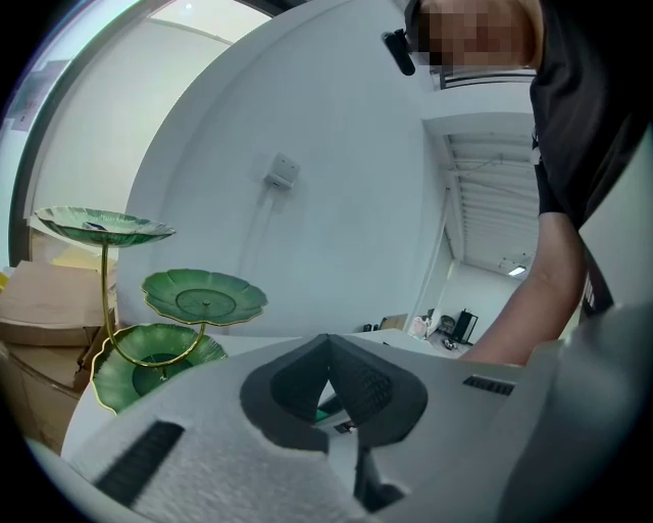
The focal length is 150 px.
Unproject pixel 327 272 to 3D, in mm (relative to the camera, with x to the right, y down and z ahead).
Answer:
(8, 54, 657)

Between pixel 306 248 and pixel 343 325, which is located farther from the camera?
pixel 343 325

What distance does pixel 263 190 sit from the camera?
0.427 m

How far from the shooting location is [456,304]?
3.935 metres

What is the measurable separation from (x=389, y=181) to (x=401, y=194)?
0.561ft

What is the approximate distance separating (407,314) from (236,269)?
68.28 inches

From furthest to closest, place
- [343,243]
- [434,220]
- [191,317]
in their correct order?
[434,220]
[343,243]
[191,317]

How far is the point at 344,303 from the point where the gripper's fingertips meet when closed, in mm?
703

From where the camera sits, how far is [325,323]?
0.732 m

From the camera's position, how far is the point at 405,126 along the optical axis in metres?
0.775

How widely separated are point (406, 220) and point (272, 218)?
3.069 ft

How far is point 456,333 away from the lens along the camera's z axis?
12.208ft

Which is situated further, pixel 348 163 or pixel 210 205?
pixel 348 163

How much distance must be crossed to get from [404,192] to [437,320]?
16.204ft

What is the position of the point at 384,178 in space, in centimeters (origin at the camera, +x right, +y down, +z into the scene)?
(32.0, -44.2, 74.9)

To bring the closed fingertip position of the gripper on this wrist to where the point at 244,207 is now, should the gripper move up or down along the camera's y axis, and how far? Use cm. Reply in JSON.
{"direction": "up", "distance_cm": 20.4}

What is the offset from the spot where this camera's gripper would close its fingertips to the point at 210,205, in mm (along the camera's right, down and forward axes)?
(-315, -198, 237)

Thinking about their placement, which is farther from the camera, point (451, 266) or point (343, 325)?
point (451, 266)

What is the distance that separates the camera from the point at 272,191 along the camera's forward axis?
44.5cm

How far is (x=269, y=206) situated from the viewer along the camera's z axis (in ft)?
1.481

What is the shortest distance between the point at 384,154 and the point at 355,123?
24.6 centimetres

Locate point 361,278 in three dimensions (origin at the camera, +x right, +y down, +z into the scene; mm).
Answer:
(199, 102, 821)

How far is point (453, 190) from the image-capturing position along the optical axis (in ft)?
5.281

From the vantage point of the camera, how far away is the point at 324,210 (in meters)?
0.577

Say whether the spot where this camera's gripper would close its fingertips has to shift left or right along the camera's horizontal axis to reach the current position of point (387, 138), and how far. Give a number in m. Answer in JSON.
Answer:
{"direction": "right", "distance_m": 0.338}

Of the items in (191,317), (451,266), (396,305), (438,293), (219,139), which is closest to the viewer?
(191,317)

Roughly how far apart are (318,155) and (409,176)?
0.768 m
